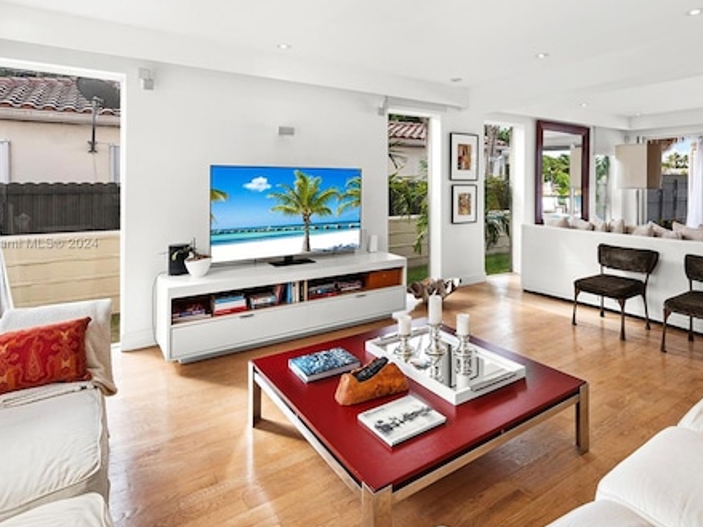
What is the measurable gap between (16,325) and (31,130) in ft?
8.08

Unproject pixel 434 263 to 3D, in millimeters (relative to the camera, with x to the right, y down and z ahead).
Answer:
(1068, -6, 5794)

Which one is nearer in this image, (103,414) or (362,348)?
(103,414)

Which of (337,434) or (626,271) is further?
(626,271)

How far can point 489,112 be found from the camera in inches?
219

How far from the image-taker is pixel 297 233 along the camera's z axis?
173 inches

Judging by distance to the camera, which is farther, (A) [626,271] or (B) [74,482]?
(A) [626,271]

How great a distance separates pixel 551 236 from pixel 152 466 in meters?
4.44

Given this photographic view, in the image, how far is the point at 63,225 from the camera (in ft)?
14.0

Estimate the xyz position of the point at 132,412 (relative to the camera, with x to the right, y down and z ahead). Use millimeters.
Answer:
(-1264, 866, 2946)

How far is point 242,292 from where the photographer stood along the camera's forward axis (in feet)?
12.9

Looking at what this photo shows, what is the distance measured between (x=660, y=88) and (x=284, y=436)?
578 cm

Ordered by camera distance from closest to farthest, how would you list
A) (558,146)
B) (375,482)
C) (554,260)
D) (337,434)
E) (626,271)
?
(375,482) → (337,434) → (626,271) → (554,260) → (558,146)

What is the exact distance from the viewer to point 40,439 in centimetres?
180

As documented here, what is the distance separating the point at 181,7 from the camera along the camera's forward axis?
3088 mm

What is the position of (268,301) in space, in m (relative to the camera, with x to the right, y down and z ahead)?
(-0.66, 0.31, 3.96)

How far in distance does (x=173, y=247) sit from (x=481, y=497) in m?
3.00

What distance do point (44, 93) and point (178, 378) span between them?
2.70 metres

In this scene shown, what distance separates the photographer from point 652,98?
580 centimetres

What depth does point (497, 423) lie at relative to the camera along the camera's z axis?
6.14 feet

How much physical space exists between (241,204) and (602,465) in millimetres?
3238

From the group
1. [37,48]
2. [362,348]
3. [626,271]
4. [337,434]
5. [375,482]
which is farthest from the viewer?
[626,271]

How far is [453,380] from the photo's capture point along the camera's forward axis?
2201 millimetres
